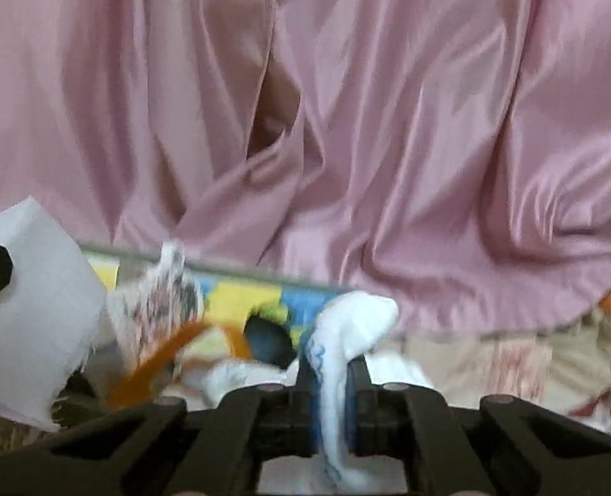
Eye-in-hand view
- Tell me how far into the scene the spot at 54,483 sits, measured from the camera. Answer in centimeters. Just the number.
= 5.4
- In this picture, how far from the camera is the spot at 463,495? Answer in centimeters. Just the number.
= 5.3
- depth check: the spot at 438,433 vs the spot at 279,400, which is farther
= spot at 279,400
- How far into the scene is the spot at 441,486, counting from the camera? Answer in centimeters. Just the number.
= 5.6
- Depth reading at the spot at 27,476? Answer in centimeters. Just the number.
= 5.4
